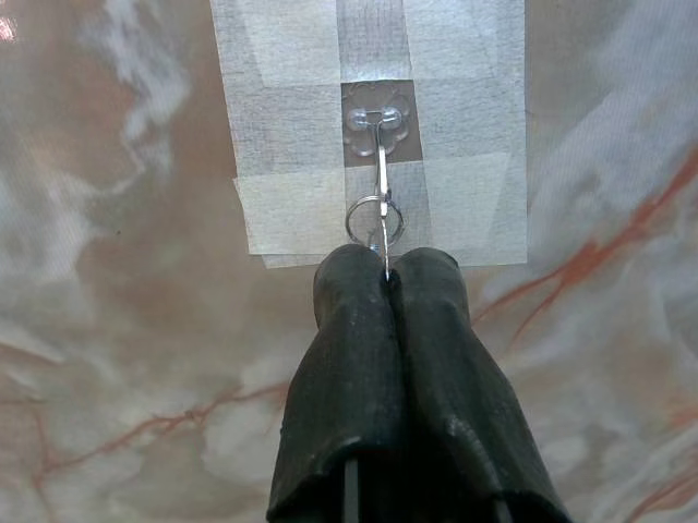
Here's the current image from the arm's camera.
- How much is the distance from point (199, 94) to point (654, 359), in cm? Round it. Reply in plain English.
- Point (199, 94) and point (654, 359) sit about 21 centimeters from each other.
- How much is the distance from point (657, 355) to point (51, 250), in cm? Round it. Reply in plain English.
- Point (657, 355) and point (51, 250) sit about 24 centimeters from each other.
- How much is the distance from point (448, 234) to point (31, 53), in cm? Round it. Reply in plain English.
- Point (448, 234) and point (31, 53) sit about 13 centimeters from each other.
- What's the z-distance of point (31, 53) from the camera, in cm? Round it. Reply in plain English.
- The distance between the lens and point (31, 53) is 12 centimeters.
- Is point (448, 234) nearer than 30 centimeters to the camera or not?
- yes
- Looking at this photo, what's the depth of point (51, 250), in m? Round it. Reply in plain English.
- The camera is separated from point (51, 250) by 0.14 meters.
